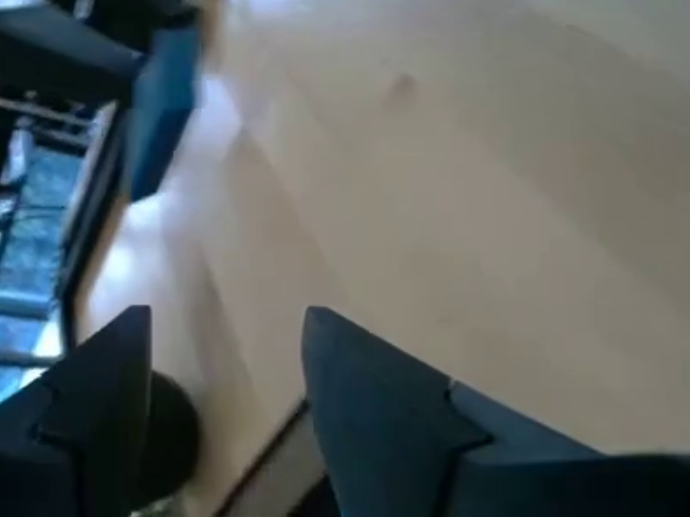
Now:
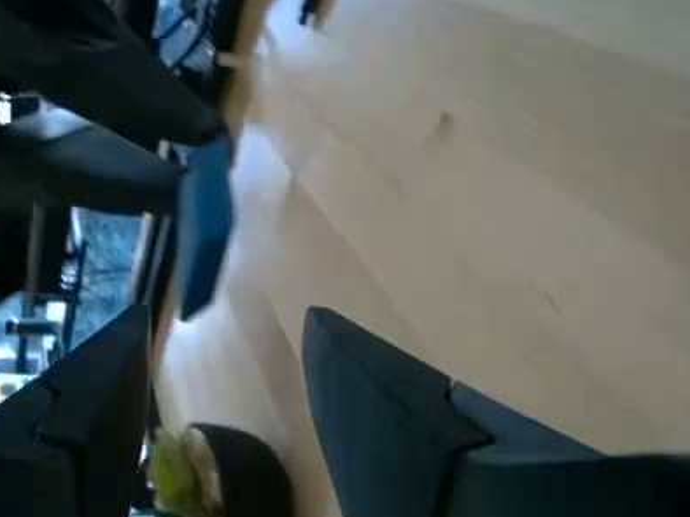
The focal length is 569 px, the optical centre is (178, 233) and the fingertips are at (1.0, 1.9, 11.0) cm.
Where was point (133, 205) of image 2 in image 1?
[87, 90]
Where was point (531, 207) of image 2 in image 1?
[472, 177]
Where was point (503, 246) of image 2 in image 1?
[440, 214]
